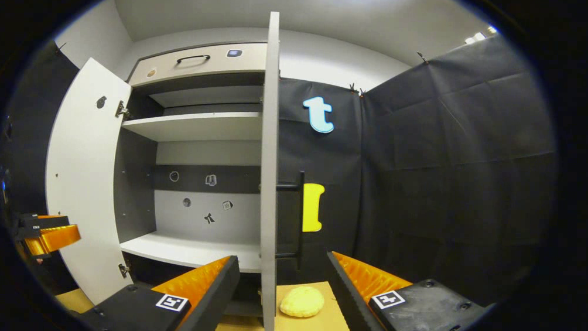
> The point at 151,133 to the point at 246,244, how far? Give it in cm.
Estimated: 57.3 cm.
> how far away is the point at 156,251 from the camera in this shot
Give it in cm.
Depth: 39.1 cm.
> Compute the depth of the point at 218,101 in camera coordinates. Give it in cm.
About 68.7 cm.
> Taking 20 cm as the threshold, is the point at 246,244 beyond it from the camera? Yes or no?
Yes
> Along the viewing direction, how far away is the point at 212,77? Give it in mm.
Somewhere near 488 mm.
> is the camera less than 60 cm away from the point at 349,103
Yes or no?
No
